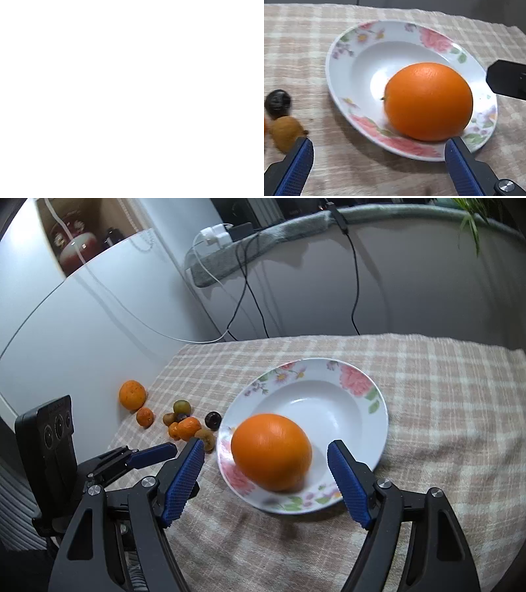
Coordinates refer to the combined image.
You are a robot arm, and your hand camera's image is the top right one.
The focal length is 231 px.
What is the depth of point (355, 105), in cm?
19.1
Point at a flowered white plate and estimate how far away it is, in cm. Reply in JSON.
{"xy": [347, 45], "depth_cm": 23.3}
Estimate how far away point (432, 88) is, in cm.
16.7
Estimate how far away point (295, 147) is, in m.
0.103
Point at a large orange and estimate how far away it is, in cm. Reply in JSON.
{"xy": [428, 101], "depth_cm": 16.4}
